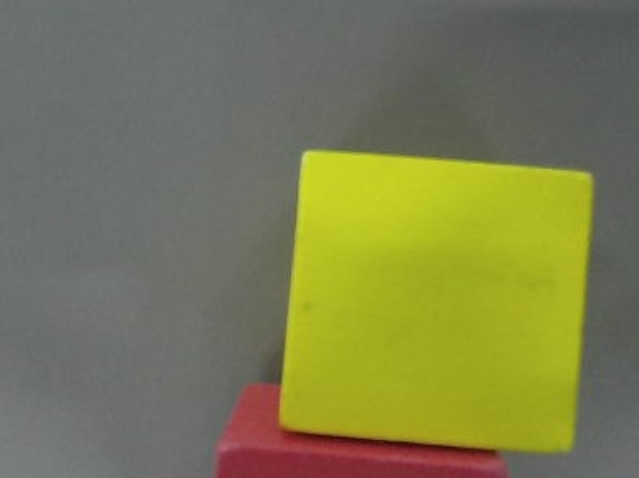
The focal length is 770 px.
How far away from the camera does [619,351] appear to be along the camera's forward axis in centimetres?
18.6

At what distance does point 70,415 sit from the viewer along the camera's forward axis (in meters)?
0.187

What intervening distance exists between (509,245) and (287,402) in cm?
4.8

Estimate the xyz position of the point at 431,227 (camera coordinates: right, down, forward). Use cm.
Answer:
(2.0, -0.2, 13.8)

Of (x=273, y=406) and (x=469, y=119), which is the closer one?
(x=273, y=406)

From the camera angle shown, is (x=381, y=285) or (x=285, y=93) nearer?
(x=381, y=285)

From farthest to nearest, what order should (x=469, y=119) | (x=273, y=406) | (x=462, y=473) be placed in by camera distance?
(x=469, y=119)
(x=273, y=406)
(x=462, y=473)

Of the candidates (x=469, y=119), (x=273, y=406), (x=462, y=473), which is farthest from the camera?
(x=469, y=119)

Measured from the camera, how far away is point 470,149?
7.32 inches

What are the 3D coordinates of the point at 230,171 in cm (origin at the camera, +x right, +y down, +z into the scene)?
(-2.2, -1.7, 18.6)

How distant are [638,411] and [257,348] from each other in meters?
0.091

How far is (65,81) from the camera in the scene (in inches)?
7.35

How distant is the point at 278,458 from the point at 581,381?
8.7 cm

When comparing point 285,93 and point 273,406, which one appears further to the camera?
point 285,93

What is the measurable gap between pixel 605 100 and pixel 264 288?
0.306 ft

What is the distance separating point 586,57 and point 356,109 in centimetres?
5.6

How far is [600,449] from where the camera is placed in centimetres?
18.6

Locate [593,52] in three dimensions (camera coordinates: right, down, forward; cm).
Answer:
(6.5, -4.5, 18.6)

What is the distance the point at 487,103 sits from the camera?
186 millimetres

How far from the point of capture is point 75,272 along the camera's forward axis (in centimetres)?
18.7

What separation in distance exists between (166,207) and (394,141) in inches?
2.28

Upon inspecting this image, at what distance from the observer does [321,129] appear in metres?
0.186

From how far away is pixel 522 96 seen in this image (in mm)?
186
